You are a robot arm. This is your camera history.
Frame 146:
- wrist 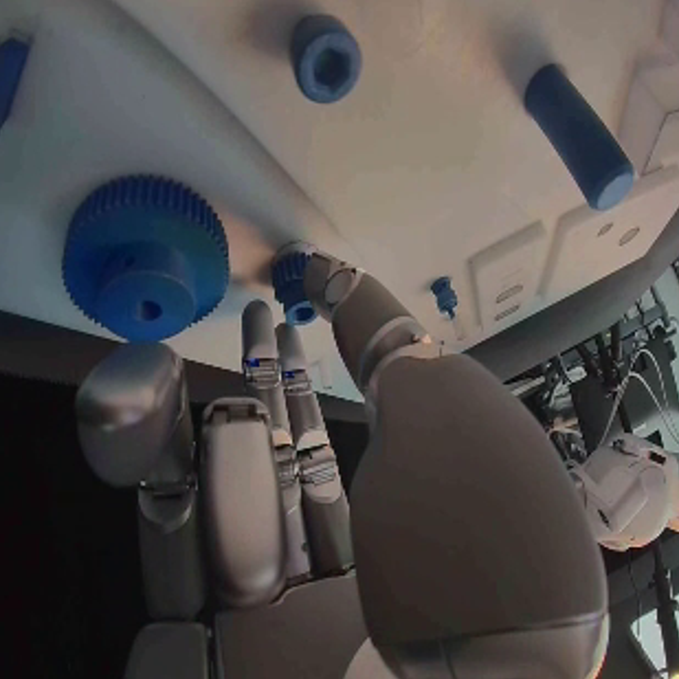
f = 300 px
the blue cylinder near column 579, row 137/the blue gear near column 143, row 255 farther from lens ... the blue gear
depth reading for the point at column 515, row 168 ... 4.4in
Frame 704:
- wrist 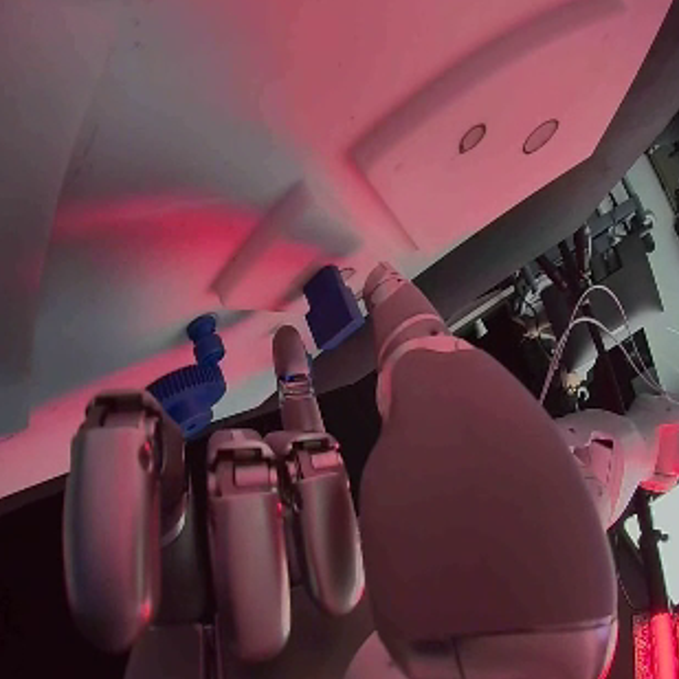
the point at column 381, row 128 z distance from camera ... 3.5in
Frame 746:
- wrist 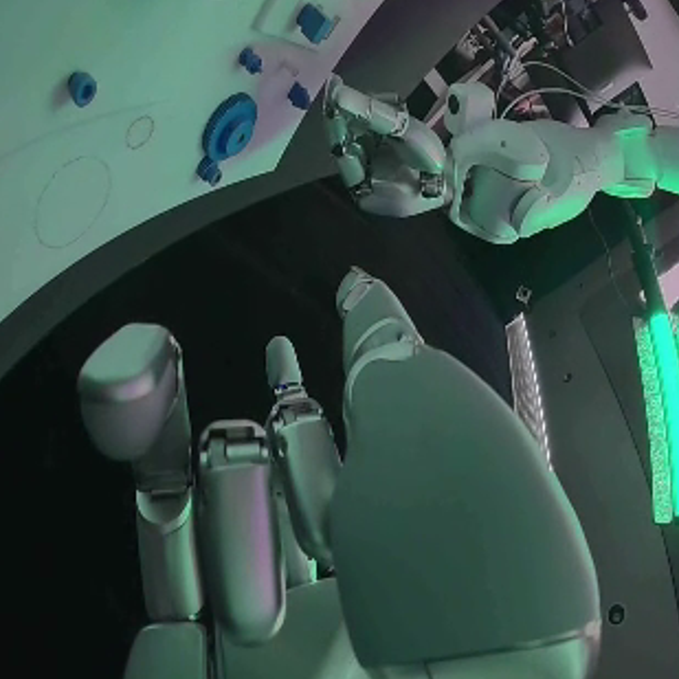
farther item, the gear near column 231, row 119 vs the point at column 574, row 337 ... the point at column 574, row 337
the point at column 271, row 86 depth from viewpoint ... 10.8in
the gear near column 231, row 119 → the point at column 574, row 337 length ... 87.5in
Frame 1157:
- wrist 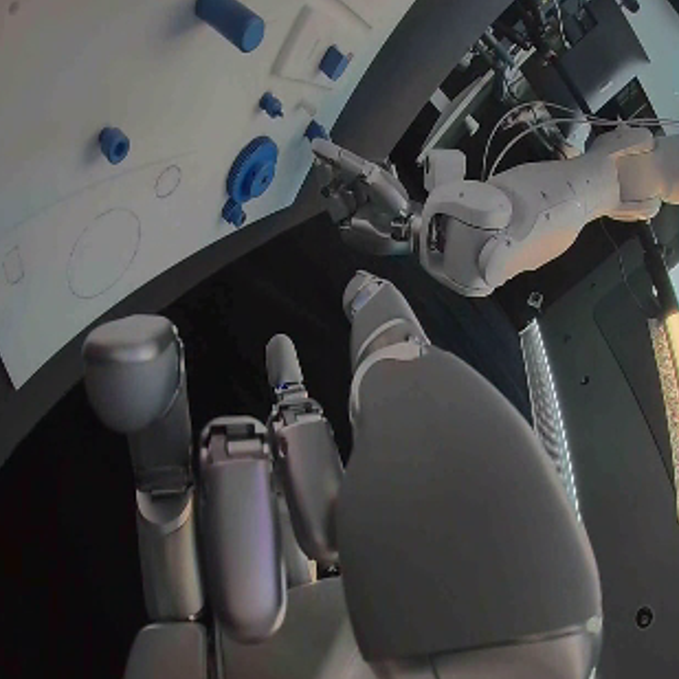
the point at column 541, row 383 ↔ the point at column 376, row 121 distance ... 77.6in
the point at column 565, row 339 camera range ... 71.5in
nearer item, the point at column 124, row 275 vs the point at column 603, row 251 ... the point at column 124, row 275
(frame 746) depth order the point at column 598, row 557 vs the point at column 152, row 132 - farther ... the point at column 598, row 557
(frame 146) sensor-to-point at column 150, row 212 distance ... 3.0in
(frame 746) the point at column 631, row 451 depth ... 34.9in
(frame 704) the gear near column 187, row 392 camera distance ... 6.0in
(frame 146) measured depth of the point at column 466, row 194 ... 4.8in
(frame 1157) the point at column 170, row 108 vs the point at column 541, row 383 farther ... the point at column 541, row 383
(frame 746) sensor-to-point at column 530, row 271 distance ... 92.5in
